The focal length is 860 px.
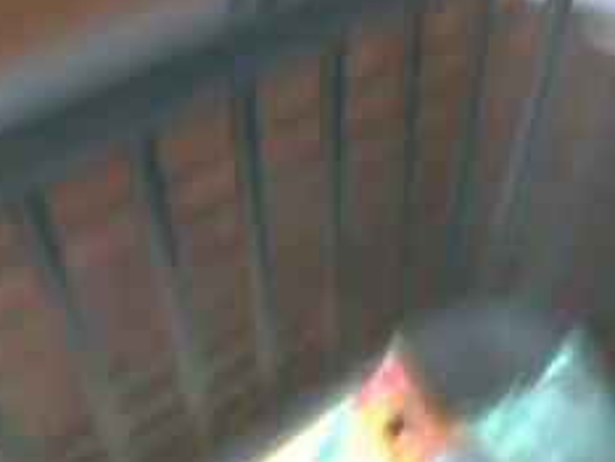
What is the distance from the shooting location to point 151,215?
27.6 centimetres

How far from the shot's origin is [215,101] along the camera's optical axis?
26.4cm

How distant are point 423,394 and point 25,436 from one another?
19.1cm

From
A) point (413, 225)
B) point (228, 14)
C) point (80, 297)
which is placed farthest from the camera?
point (413, 225)

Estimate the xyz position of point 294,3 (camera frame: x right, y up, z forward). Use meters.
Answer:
(-0.004, 0.070, 0.261)

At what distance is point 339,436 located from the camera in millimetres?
398

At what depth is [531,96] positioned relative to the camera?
0.358 meters

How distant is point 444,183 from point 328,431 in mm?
126

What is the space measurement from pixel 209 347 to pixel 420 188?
0.113 meters

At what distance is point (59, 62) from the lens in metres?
0.231

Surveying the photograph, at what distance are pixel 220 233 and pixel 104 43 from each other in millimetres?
90

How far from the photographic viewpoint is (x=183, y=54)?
245 millimetres

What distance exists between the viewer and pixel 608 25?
0.323 m

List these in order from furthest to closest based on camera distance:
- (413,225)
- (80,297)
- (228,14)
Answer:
1. (413,225)
2. (80,297)
3. (228,14)

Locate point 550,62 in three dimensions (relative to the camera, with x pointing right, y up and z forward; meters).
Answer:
(0.100, 0.070, 0.345)

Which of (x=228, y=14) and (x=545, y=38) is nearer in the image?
(x=228, y=14)

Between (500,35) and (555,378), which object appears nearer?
(500,35)

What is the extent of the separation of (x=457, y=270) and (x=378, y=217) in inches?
3.50

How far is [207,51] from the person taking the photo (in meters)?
0.249

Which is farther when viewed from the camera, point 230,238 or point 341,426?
point 341,426

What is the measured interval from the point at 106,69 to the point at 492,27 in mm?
163

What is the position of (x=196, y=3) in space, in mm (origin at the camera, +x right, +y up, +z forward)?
(-31, 65, 246)

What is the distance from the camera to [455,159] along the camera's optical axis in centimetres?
37.4
